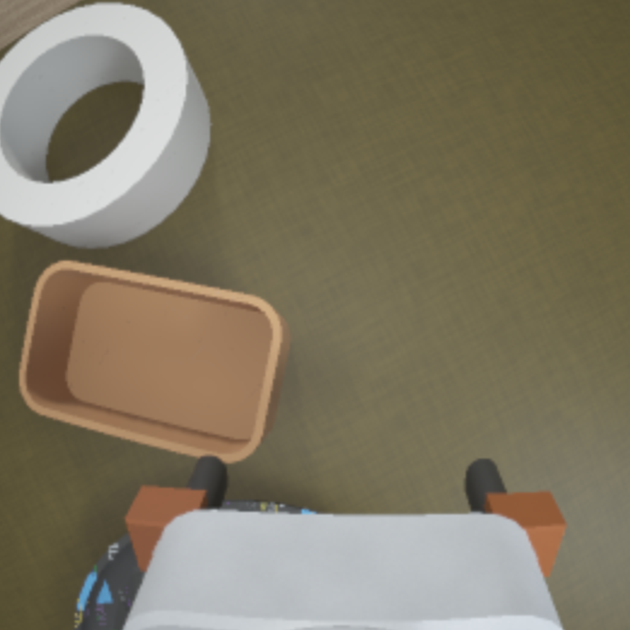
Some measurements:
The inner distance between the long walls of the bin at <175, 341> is 0.059m.
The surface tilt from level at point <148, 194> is 90 deg.
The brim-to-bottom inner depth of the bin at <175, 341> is 0.039m.
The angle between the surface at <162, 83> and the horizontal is 0 deg.
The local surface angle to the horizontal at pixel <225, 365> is 0 deg.
